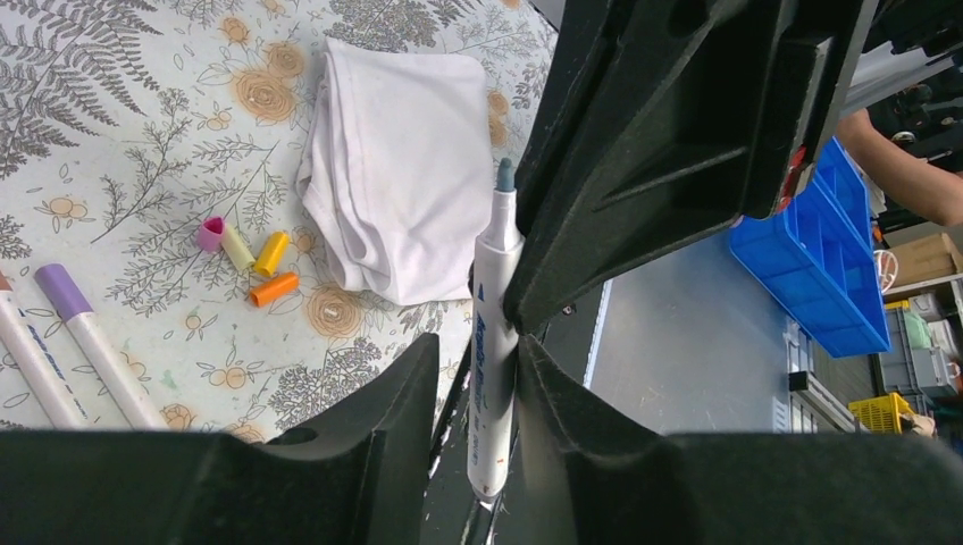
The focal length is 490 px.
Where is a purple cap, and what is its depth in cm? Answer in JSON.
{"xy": [58, 286], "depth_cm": 25.3}
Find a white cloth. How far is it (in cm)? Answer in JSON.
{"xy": [395, 164], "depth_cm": 38.6}
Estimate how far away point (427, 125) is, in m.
0.406
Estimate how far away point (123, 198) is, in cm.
29.0
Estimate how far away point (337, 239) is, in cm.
34.1
